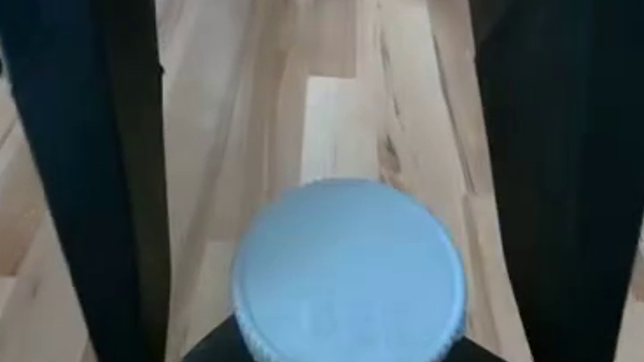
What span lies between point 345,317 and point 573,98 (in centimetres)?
3.6

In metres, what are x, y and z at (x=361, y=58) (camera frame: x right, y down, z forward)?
(0.027, -0.085, 0.408)

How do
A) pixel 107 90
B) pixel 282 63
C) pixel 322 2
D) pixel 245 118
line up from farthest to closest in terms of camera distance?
pixel 322 2
pixel 282 63
pixel 245 118
pixel 107 90

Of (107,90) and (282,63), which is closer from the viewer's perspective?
(107,90)

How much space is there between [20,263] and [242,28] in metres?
0.238

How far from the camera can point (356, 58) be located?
40.8cm

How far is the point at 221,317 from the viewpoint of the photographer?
0.257 meters

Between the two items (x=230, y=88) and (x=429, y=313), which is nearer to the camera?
(x=429, y=313)

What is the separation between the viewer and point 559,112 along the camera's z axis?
0.069m

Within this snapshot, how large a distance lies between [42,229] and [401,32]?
0.287 m

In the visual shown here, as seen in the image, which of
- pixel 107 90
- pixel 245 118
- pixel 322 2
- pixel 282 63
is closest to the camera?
pixel 107 90

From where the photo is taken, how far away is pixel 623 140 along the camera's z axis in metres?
0.066

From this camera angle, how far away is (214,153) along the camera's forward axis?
1.097 feet

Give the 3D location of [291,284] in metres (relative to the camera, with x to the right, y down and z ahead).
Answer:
(-0.004, 0.012, 0.067)

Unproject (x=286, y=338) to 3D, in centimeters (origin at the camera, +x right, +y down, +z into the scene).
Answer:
(-0.4, 1.8, 6.3)

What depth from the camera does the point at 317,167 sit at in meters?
0.330

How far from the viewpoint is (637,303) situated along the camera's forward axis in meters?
0.277

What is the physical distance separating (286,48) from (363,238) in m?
0.360

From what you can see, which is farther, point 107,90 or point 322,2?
point 322,2

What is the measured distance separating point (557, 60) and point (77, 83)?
5.4cm

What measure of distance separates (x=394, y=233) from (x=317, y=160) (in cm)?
26.3

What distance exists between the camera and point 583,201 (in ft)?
0.220

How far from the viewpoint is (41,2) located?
58 millimetres
